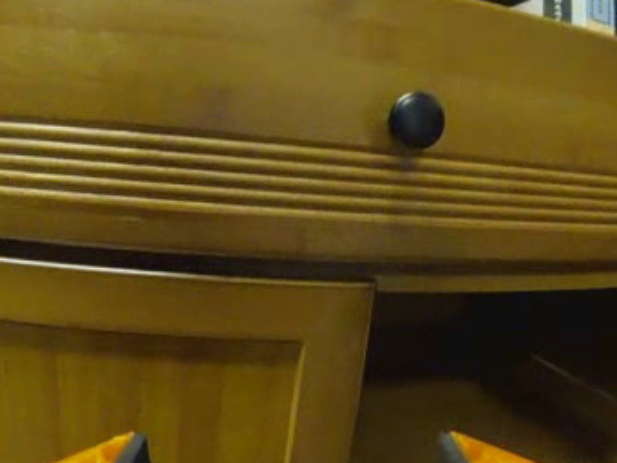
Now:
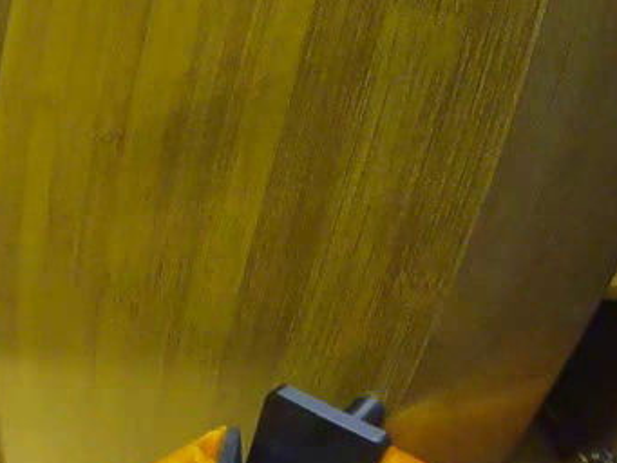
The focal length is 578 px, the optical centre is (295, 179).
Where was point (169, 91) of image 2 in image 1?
out of view
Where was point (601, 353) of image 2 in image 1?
out of view
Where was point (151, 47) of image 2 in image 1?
out of view
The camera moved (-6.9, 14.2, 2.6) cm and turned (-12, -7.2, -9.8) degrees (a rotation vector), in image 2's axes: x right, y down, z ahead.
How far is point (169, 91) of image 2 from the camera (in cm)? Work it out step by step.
In image 1: out of view, so can't triangulate
Estimated depth ≈ 16.0 cm
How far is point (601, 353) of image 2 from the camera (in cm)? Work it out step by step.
In image 1: out of view, so can't triangulate
Estimated depth ≈ 49.4 cm
